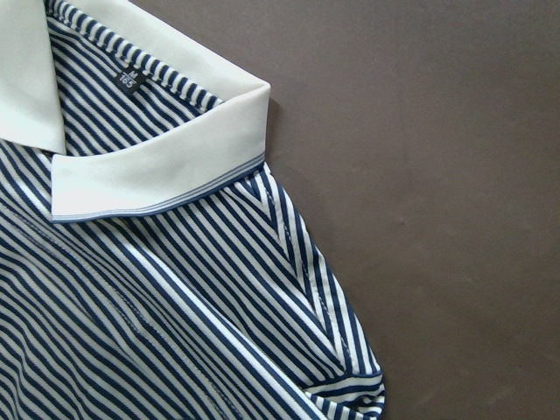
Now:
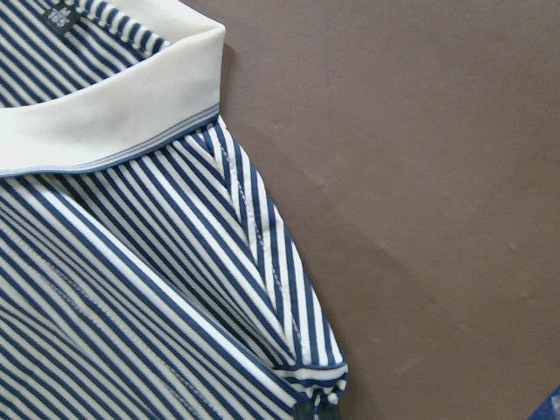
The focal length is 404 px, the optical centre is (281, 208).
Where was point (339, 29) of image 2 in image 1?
[411, 77]
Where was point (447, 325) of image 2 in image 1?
[535, 357]
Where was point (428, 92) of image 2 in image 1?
[501, 130]
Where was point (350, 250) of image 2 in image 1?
[432, 284]
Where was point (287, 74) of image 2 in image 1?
[363, 121]
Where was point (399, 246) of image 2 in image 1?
[481, 279]
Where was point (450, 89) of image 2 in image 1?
[522, 127]
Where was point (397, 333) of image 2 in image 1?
[484, 366]
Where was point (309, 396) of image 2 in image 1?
out of view
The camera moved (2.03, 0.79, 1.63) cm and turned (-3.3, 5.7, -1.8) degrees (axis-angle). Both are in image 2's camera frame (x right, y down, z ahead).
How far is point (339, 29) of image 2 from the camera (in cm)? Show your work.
Match in image 1: (411, 77)
Lens distortion: small
Corrected for the turn = (411, 77) rotated by (3.3, -5.7, 1.8) degrees = (374, 58)
Parallax in x = 374 - 339 = 35 px
Pixels from centre = 374 - 281 = 93 px
Depth = (focal length × move right - pixels from centre × move ahead) / parallax = (404 × 2.03 - 93 × 1.63) / 35 = (820.12 - 151.59) / 35 = 668.53 / 35 = 19.1 cm
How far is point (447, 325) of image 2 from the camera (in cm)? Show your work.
Match in image 1: (535, 357)
Lens distortion: small
Corrected for the turn = (535, 357) rotated by (3.3, -5.7, 1.8) degrees = (474, 331)
Parallax in x = 474 - 447 = 27 px
Pixels from centre = 474 - 281 = 193 px
Depth = (focal length × move right - pixels from centre × move ahead) / parallax = (404 × 2.03 - 193 × 1.63) / 27 = (820.12 - 314.59) / 27 = 505.53 / 27 = 18.7 cm
